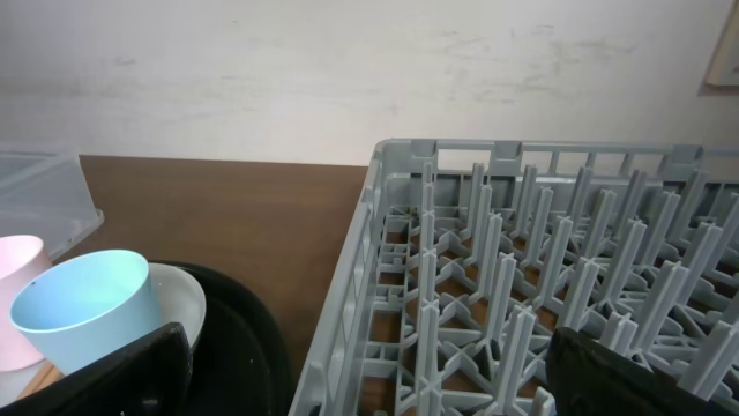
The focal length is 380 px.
Prompt: Estimate the straight-line distance from the gripper tips to the pink cup at pixel (24, 258).
Response: roughly 327 millimetres

Prompt: Say whether the arm needs to shift left or right to align with the blue cup at pixel (86, 307).
Response: left

Prompt: Along the gripper's pointing direction, how far is the fingertip plane from the blue cup at pixel (86, 307)?
Response: roughly 138 millimetres

